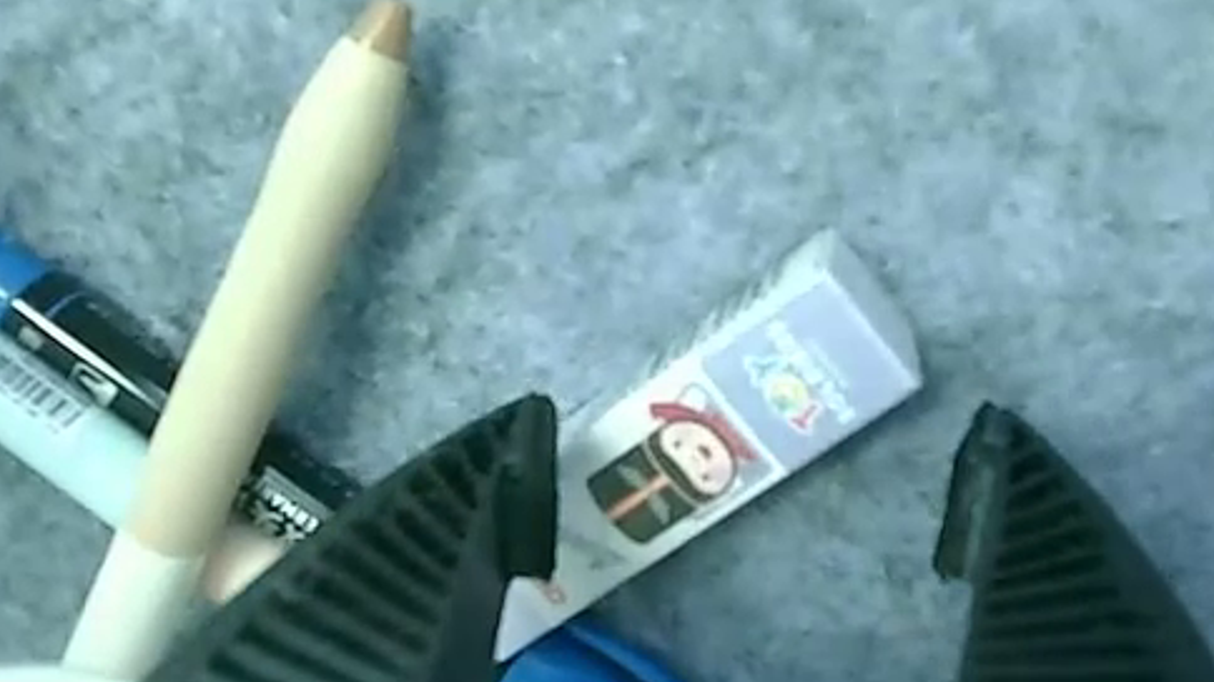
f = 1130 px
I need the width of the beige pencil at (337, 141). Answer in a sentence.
Side to side, the width of the beige pencil at (337, 141) is about 1.0 centimetres.

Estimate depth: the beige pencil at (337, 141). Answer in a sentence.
The depth of the beige pencil at (337, 141) is 11.8 centimetres.

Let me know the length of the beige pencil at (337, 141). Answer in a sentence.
The true length of the beige pencil at (337, 141), not its pixel size, is 8.5 centimetres.

